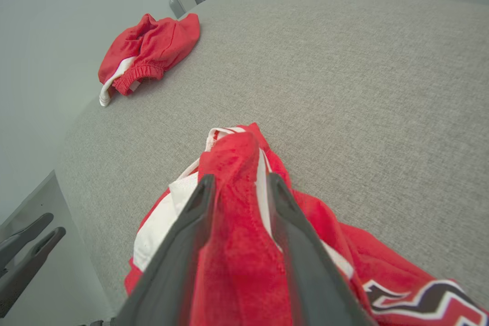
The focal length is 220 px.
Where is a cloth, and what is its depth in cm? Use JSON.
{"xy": [151, 46], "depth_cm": 31.8}
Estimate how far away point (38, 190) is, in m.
0.899
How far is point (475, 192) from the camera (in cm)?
13.0
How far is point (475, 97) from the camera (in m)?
0.157
